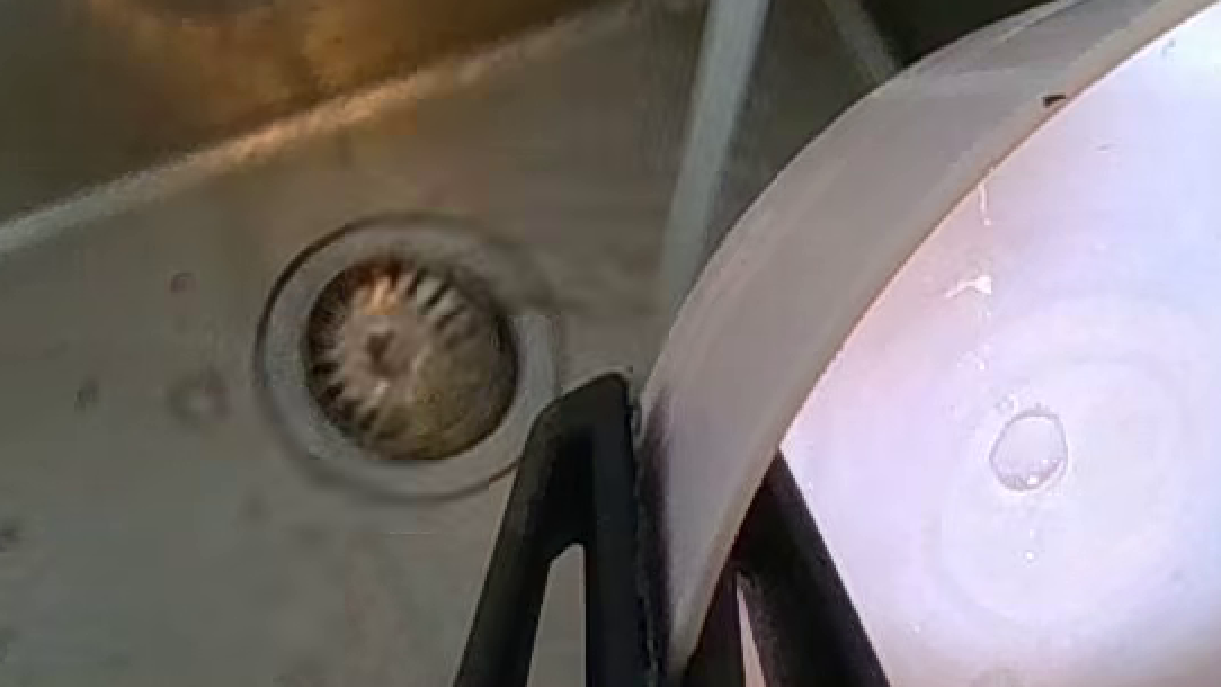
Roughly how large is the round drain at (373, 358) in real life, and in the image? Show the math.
Actual size ~ 11.2 cm
Edges: (260, 358), (555, 358)
Size in the image = 555 - 260 = 295 px
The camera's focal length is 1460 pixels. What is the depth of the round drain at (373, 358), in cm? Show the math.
Distance = focal length * actual size / size in the image = 1460 * 11.2 / 295 = 55.4 cm
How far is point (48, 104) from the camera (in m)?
0.498
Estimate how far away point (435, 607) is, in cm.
53.3
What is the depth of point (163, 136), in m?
0.544
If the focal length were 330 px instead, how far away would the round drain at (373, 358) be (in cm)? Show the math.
Distance = focal length * actual size / size in the image = 330 * 11.2 / 295 = 12.5 cm
